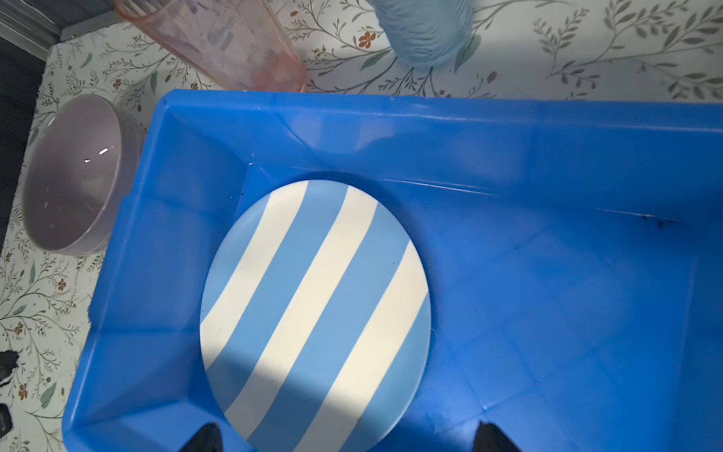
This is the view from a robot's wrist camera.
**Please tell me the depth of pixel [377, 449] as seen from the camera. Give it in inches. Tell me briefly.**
Looking through the camera, pixel [377, 449] is about 9.3 inches away.

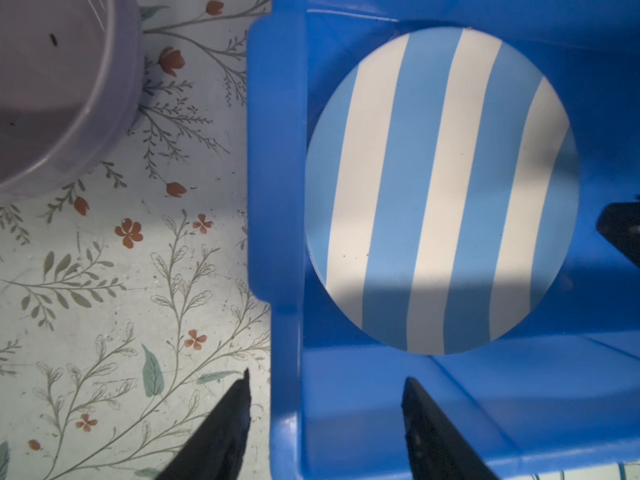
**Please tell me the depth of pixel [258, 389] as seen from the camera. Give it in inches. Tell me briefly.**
Looking through the camera, pixel [258, 389] is about 7.8 inches away.

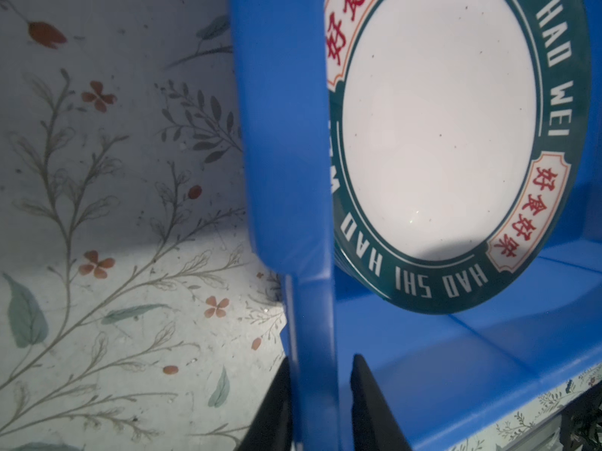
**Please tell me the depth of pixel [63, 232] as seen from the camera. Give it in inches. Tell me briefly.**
Looking through the camera, pixel [63, 232] is about 5.2 inches away.

